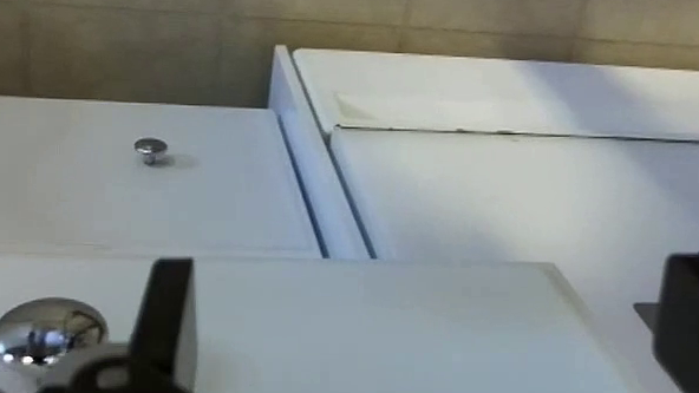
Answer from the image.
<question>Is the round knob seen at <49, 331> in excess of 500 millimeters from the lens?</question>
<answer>Nope.</answer>
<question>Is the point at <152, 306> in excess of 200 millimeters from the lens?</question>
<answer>Nope.</answer>
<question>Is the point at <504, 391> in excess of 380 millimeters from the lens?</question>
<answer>Nope.</answer>
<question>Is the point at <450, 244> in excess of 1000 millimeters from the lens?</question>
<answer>Nope.</answer>
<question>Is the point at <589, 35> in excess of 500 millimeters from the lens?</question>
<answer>Yep.</answer>
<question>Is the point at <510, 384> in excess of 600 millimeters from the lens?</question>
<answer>Nope.</answer>
